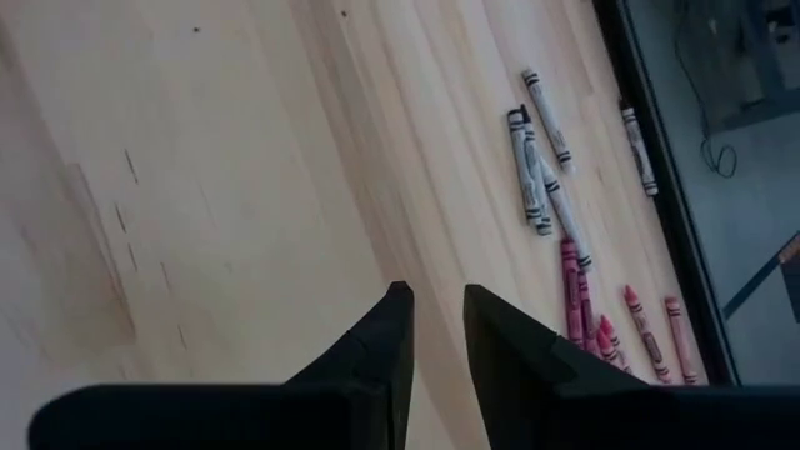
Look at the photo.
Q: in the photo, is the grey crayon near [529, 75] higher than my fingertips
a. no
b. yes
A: b
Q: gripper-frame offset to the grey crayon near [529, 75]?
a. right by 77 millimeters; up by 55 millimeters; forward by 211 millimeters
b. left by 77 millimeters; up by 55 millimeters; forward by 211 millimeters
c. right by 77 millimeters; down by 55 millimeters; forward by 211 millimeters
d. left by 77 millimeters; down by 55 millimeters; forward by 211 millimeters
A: a
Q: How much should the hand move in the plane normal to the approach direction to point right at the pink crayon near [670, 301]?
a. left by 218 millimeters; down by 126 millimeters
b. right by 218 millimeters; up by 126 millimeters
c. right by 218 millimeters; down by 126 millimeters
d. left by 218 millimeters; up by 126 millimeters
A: c
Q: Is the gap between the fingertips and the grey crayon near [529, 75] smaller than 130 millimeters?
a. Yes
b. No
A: b
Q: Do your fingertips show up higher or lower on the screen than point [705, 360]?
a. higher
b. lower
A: a
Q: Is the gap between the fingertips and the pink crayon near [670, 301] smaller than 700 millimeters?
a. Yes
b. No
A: a
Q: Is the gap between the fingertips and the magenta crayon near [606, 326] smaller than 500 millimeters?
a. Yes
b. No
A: a
